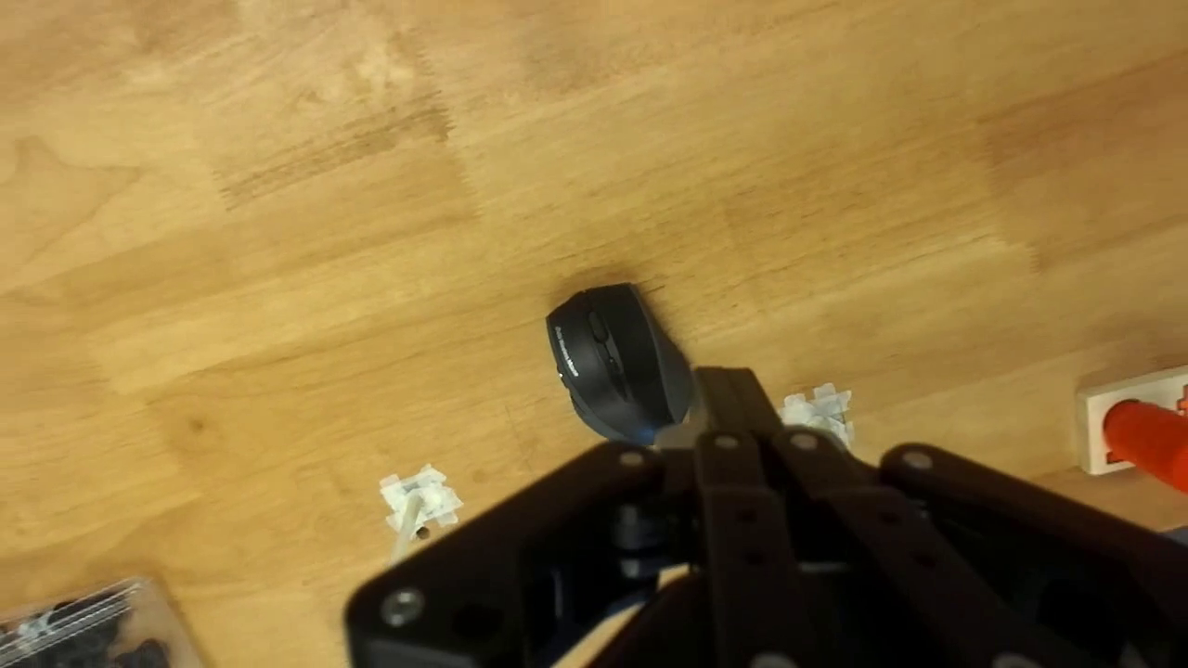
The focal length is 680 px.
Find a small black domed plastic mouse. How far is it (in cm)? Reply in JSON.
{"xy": [623, 366], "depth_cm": 37.5}
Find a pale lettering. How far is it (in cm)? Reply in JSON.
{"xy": [565, 353], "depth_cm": 37.7}
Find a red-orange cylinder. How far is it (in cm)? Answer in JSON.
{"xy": [1149, 440], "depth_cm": 37.4}
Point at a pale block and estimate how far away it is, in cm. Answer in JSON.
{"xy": [1092, 437], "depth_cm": 41.5}
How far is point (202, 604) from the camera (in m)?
0.457
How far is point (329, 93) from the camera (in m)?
0.366
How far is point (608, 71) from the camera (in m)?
0.364
